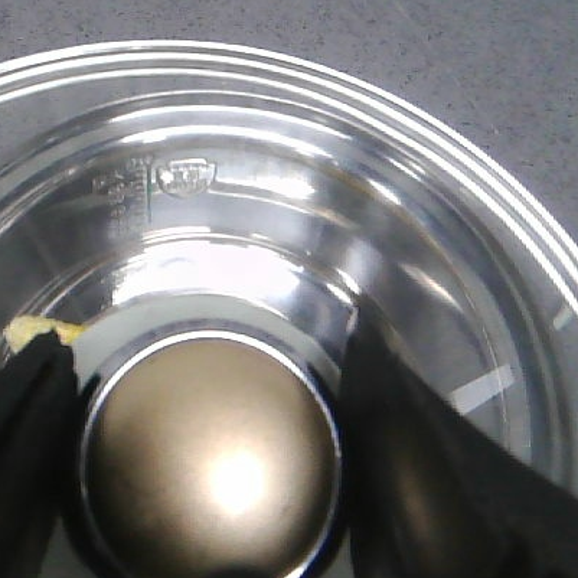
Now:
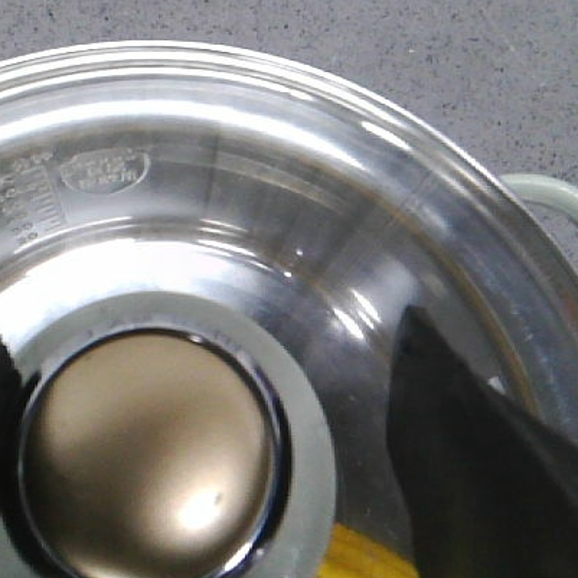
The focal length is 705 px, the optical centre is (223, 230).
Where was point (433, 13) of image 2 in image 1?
[433, 103]
